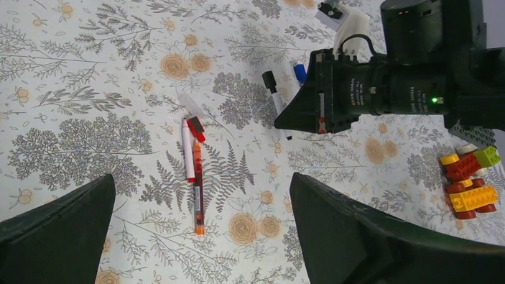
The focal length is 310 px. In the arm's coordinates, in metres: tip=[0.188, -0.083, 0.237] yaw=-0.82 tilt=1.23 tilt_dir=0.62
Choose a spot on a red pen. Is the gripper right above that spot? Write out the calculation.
Red pen: at (198, 186)
Spot straight below the gripper: (133, 221)
Gap right in the image ≈ 0.075 m
Gap up in the image ≈ 0.044 m
Image right, in the arm's axes = (cos(yaw), sin(yaw)) = (cos(-0.82), sin(-0.82)) = (0.682, -0.731)
Image up, in the arm's axes = (-sin(yaw), cos(yaw)) = (0.731, 0.682)
Move = gap right × image right + gap up × image up = 0.075 × (0.682, -0.731) + 0.044 × (0.731, 0.682) = (0.083, -0.025) m
New position = tip + move = (0.188, -0.083) + (0.083, -0.025) = (0.271, -0.108) m
Length of the move = √(0.083² + (-0.025)²) = 0.087 m
Lined up (within 0.02 m)? 0.087 ≥ 0.02, so no
